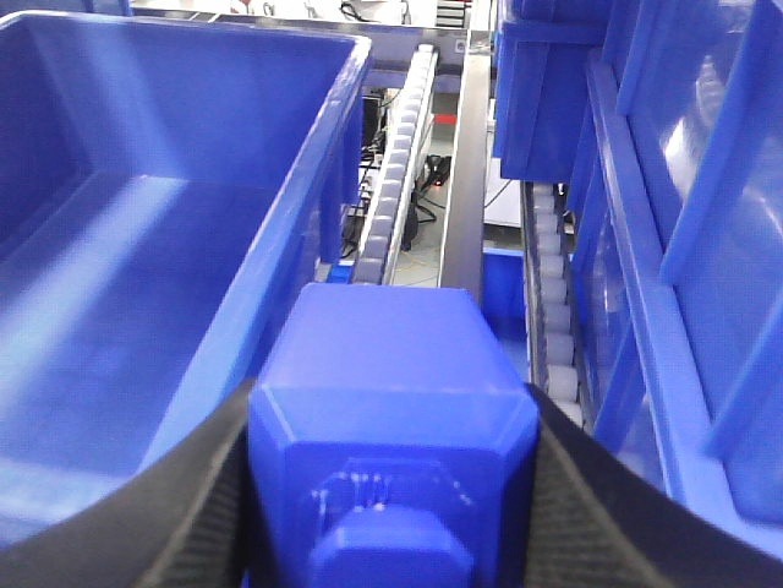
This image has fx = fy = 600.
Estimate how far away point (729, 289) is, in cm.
25.1
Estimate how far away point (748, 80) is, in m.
0.241
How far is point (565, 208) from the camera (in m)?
0.634
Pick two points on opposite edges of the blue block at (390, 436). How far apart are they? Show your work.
True size ≈ 4.5 cm
Opposite edges: (248, 436), (536, 436)
Size in the image = 536 - 248 = 288 px
